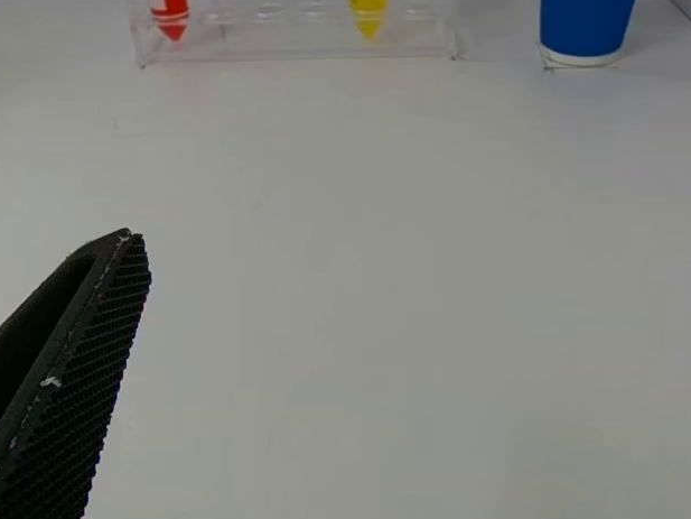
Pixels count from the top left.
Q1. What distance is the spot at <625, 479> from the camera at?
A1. I'd say 25.1 cm.

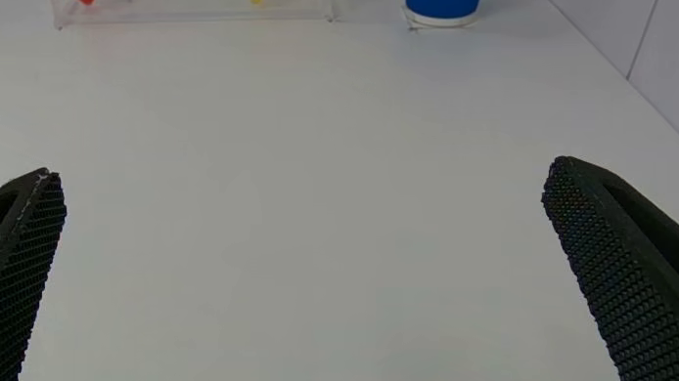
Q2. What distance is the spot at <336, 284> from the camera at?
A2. I'd say 30.3 cm.

